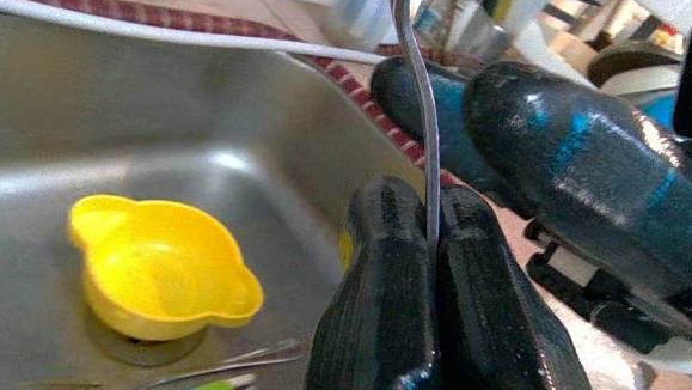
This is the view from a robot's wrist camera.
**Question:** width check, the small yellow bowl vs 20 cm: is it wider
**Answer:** No.

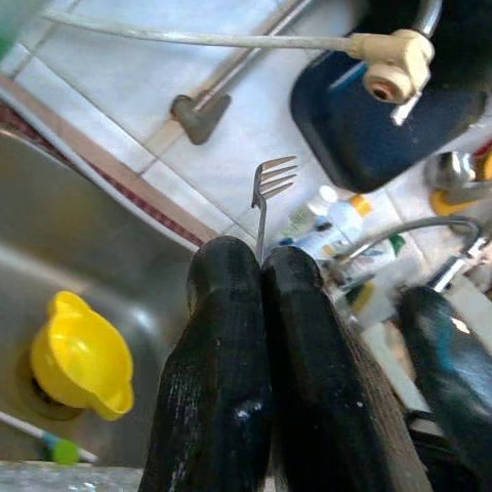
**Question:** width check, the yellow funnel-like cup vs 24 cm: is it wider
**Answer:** No.

